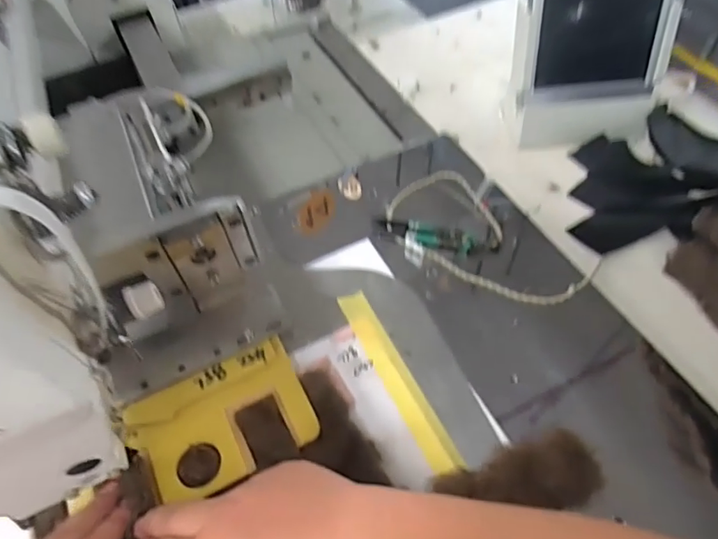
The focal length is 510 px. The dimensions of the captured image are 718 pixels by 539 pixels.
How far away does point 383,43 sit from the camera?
0.723 meters

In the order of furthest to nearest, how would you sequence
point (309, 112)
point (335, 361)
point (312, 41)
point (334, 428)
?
point (312, 41) → point (309, 112) → point (335, 361) → point (334, 428)

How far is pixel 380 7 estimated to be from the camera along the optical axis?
1023 millimetres

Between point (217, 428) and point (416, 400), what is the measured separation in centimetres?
15.6

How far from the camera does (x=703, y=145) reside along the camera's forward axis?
1.935 feet

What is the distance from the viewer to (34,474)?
26.1 cm

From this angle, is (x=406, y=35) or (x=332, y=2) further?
(x=332, y=2)

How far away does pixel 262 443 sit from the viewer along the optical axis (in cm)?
38.3

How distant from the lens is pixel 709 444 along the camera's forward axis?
48.7cm

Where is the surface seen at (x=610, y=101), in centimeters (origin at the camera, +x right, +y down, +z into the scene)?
(28.2, -18.9, 56.8)

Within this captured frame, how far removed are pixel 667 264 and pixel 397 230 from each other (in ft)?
0.835

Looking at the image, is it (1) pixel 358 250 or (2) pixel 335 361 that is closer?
(2) pixel 335 361

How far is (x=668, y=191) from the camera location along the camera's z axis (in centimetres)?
52.8

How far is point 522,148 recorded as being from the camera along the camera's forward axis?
0.582 metres

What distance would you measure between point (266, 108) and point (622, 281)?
0.434 meters

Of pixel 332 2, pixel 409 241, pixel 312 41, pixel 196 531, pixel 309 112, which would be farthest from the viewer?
pixel 332 2

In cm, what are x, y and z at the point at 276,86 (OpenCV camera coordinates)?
(-9.6, -21.4, 59.1)

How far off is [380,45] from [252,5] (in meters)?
0.447

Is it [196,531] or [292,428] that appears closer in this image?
[196,531]

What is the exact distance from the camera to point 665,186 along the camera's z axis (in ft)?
1.750

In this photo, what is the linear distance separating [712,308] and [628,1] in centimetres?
32.3

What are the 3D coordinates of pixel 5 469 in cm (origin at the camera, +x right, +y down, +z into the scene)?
(-16.9, 9.5, 24.1)
